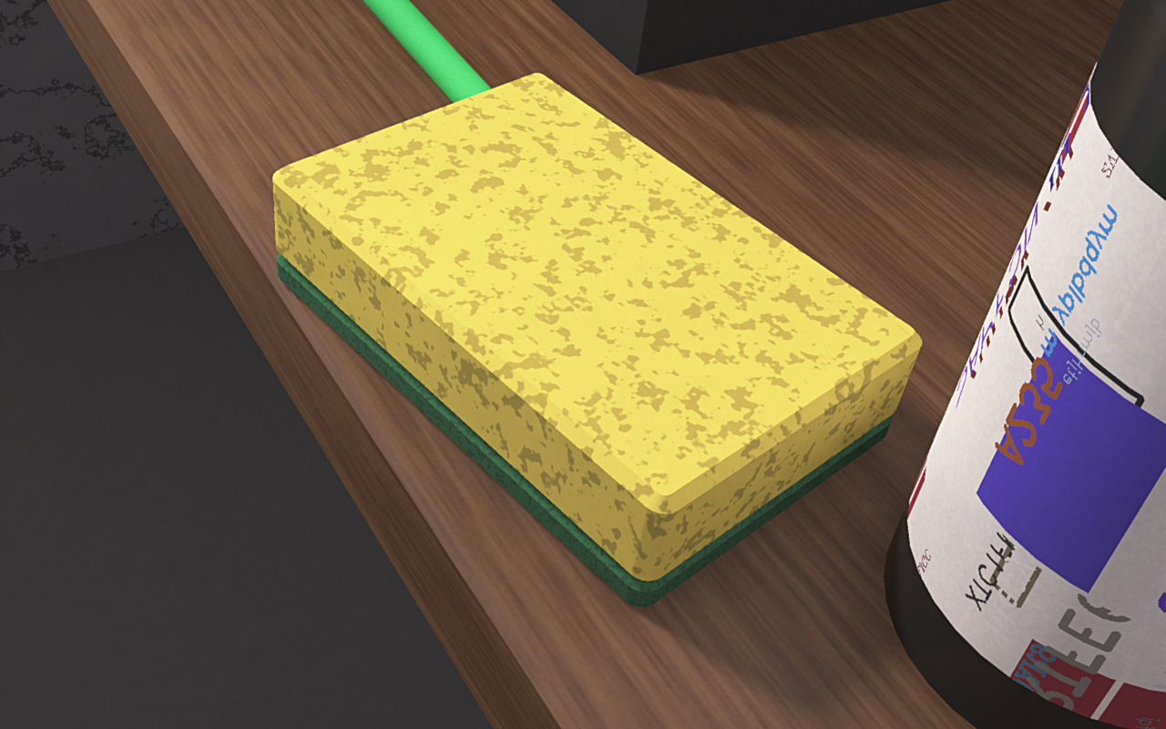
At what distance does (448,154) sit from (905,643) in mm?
127

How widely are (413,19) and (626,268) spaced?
0.126m

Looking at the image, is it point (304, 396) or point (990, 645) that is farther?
point (304, 396)

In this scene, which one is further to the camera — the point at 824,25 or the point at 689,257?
the point at 824,25

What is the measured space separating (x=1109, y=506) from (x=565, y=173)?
12.8cm

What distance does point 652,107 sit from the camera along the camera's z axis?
33.7 centimetres

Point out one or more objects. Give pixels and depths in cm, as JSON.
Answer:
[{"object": "sponge", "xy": [591, 325], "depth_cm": 23.2}]

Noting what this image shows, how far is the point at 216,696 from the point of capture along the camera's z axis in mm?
1112

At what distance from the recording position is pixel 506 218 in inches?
9.89

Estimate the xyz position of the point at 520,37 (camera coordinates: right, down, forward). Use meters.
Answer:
(-0.017, -0.087, 0.354)

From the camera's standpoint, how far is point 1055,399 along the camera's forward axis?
0.176m

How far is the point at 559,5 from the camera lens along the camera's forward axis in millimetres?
368

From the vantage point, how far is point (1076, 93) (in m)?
0.368

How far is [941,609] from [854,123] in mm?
167

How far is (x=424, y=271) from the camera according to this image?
0.778 ft

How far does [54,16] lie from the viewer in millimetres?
1310

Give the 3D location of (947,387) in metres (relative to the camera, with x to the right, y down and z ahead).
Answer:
(0.074, 0.005, 0.272)
